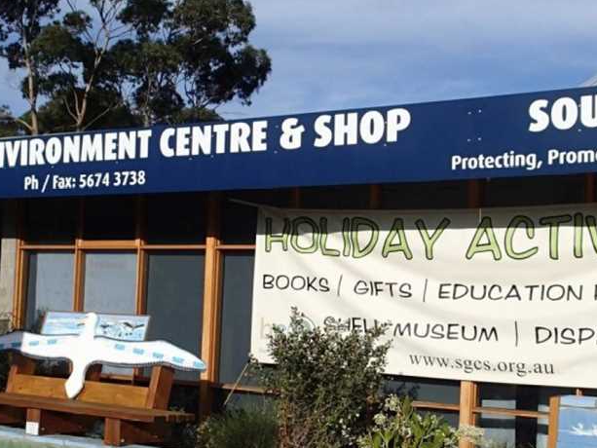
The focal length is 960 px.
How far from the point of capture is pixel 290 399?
7926 mm

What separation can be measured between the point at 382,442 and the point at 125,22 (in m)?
29.7

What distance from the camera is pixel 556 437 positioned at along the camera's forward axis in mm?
6143

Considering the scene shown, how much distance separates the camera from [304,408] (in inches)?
310

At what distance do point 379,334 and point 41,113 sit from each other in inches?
1191

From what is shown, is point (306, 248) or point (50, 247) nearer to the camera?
point (306, 248)

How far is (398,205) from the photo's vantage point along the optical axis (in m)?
9.08

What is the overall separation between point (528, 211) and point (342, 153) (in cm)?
169

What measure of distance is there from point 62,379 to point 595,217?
5.13m

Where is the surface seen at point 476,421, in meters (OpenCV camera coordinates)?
(1.59, 1.76, 8.49)

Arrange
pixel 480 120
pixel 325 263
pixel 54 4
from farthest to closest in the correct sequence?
pixel 54 4, pixel 325 263, pixel 480 120

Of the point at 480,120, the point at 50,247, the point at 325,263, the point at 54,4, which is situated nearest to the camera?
the point at 480,120

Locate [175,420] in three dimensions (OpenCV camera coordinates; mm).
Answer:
(-1057, 1691, 8269)

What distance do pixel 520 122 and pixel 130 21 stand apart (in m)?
29.5

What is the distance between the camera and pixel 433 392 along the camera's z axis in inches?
344

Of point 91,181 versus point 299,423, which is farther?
point 91,181

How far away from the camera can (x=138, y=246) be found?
10.7 m

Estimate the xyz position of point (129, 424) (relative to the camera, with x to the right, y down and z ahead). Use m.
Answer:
(-1.46, 1.72, 8.26)

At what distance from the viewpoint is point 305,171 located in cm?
863

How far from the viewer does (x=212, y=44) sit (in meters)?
37.6

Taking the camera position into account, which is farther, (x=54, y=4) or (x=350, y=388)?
(x=54, y=4)

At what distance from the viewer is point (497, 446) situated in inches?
312

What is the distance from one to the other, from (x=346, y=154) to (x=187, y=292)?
287cm
